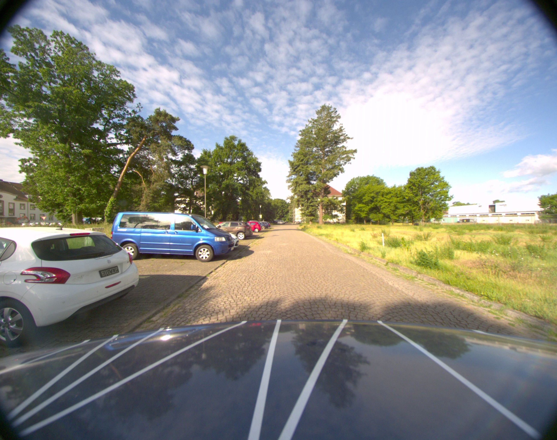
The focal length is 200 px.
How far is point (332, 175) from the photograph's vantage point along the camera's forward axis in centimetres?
4201

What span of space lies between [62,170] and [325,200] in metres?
43.3

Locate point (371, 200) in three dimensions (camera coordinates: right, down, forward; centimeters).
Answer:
(2658, -632, 5676)

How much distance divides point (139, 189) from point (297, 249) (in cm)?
3156

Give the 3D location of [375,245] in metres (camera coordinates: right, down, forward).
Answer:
(5.42, 1.33, 11.11)

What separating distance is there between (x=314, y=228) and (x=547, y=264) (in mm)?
26062

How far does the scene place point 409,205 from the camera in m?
36.8

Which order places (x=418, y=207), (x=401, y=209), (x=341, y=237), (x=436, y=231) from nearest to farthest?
(x=341, y=237), (x=436, y=231), (x=418, y=207), (x=401, y=209)

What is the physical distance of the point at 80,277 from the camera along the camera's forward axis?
9.44ft

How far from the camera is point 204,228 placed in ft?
26.1

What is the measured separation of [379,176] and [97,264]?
79.1m

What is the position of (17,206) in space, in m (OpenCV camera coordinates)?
(-94.99, -5.62, 70.82)

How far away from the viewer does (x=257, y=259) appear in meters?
8.71

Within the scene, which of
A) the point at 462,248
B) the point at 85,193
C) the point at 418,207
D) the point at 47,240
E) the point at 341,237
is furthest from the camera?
the point at 418,207

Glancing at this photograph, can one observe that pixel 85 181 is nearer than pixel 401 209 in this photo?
Yes

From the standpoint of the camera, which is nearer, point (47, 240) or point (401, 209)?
point (47, 240)

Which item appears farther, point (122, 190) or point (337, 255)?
point (122, 190)

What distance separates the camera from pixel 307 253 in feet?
32.7

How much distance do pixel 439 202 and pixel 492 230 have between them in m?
8.75

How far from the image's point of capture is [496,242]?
10596mm

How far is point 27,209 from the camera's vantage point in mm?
73575

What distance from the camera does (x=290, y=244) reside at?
543 inches

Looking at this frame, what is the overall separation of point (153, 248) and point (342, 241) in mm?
11535
